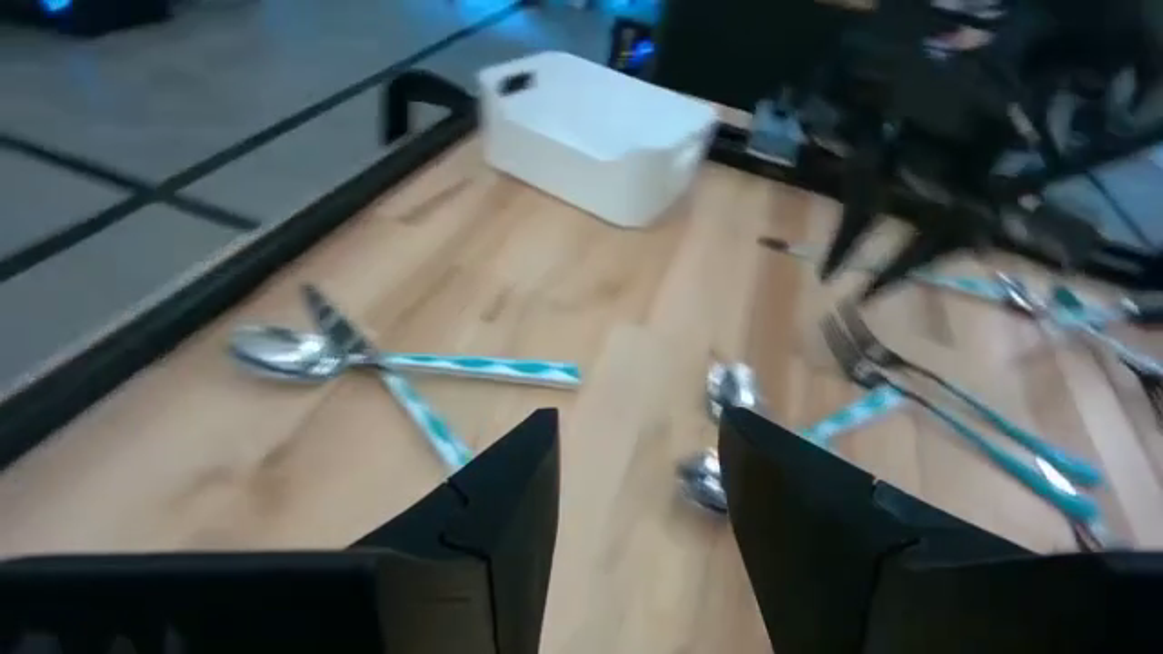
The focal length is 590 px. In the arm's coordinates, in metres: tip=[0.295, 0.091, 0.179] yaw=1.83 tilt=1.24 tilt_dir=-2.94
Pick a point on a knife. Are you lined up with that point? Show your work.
Knife: pixel (337, 327)
Going straight down, the gripper lands: below the picture
Offset right in the picture ≈ -0.143 m
Offset up in the picture ≈ 0.217 m
Picture right, in the arm's axes = (cos(yaw), sin(yaw)) = (cos(1.83), sin(1.83)) = (-0.256, 0.967)
Picture up, in the arm's axes = (-sin(yaw), cos(yaw)) = (-0.967, -0.256)
Move = offset right × picture right + offset up × picture up = -0.143 × (-0.256, 0.967) + 0.217 × (-0.967, -0.256) = (-0.173, -0.194) m
New position = tip + move = (0.295, 0.091) + (-0.173, -0.194) = (0.122, -0.103) m
Length of the move = √((-0.173)² + (-0.194)²) = 0.260 m
Lined up (within 0.02 m)? 0.260 ≥ 0.02, so no
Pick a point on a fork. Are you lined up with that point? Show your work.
Fork: pixel (1073, 502)
Going straight down, the gripper lands: below the picture
Offset right in the picture ≈ 0.332 m
Offset up in the picture ≈ 0.149 m
Picture right, in the arm's axes = (cos(yaw), sin(yaw)) = (cos(1.83), sin(1.83)) = (-0.256, 0.967)
Picture up, in the arm's axes = (-sin(yaw), cos(yaw)) = (-0.967, -0.256)
Move = offset right × picture right + offset up × picture up = 0.332 × (-0.256, 0.967) + 0.149 × (-0.967, -0.256) = (-0.229, 0.283) m
New position = tip + move = (0.295, 0.091) + (-0.229, 0.283) = (0.066, 0.374) m
Length of the move = √((-0.229)² + 0.283²) = 0.364 m
Lined up (within 0.02 m)? 0.364 ≥ 0.02, so no
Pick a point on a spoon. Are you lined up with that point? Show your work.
Spoon: pixel (293, 355)
Going straight down, the gripper lands: below the picture
Offset right in the picture ≈ -0.153 m
Offset up in the picture ≈ 0.176 m
Picture right, in the arm's axes = (cos(yaw), sin(yaw)) = (cos(1.83), sin(1.83)) = (-0.256, 0.967)
Picture up, in the arm's axes = (-sin(yaw), cos(yaw)) = (-0.967, -0.256)
Move = offset right × picture right + offset up × picture up = -0.153 × (-0.256, 0.967) + 0.176 × (-0.967, -0.256) = (-0.131, -0.193) m
New position = tip + move = (0.295, 0.091) + (-0.131, -0.193) = (0.164, -0.102) m
Length of the move = √((-0.131)² + (-0.193)²) = 0.233 m
Lined up (within 0.02 m)? 0.233 ≥ 0.02, so no
